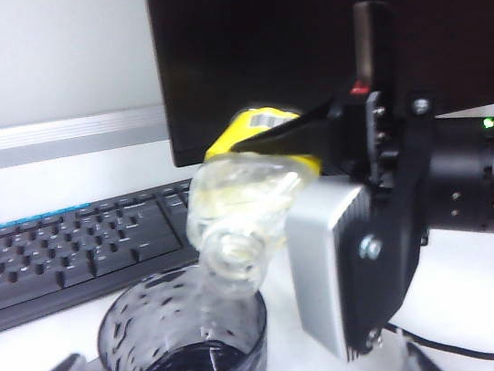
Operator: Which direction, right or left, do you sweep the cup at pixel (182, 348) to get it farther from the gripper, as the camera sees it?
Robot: Left.
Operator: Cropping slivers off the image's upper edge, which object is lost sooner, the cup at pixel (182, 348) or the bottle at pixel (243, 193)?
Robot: The bottle.
